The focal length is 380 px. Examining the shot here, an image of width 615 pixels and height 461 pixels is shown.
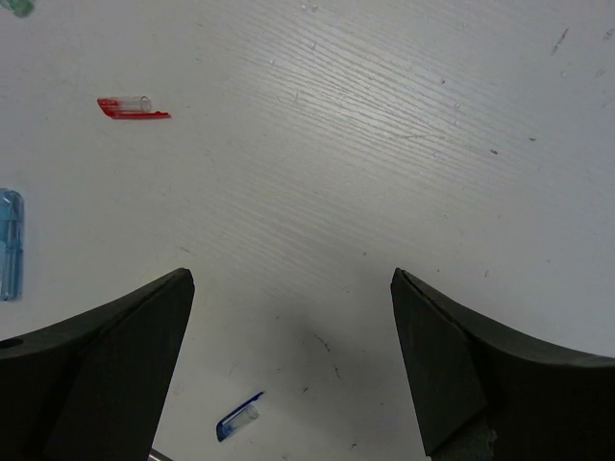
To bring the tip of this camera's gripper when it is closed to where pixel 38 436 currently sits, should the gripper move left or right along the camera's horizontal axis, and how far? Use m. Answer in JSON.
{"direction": "left", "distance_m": 0.043}

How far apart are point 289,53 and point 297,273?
0.462 ft

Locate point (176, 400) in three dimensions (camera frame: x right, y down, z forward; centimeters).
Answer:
(-9.8, 12.2, 27.9)

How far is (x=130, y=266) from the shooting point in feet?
0.894

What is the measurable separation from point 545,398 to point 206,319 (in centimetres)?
24.0

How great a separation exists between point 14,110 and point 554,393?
353 mm

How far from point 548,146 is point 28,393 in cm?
25.5

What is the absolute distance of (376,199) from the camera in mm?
237

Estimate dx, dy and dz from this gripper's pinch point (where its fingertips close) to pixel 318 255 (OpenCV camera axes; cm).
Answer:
(1.3, -0.4, 9.8)

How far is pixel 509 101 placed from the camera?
21.8cm

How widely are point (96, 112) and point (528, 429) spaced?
0.298m

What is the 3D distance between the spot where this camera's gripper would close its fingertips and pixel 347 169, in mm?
111

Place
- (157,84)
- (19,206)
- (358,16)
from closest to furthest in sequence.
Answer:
(358,16), (157,84), (19,206)

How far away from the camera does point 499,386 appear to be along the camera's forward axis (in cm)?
6.8

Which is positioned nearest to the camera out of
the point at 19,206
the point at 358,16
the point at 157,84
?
the point at 358,16

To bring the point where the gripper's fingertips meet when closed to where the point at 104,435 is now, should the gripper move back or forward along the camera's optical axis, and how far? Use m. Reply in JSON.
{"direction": "back", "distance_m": 0.064}

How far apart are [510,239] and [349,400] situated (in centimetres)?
14.8

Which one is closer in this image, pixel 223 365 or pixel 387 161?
pixel 387 161

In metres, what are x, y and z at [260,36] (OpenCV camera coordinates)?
(-0.030, -0.127, 0.237)

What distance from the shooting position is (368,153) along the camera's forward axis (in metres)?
0.235

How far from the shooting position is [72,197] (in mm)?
274

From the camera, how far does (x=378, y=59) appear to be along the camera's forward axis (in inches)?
8.95

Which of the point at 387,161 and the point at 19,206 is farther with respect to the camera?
the point at 19,206

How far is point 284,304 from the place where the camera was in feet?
0.839

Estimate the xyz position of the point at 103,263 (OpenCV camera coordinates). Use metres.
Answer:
(-0.151, 0.020, 0.276)

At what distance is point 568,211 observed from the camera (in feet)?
0.720
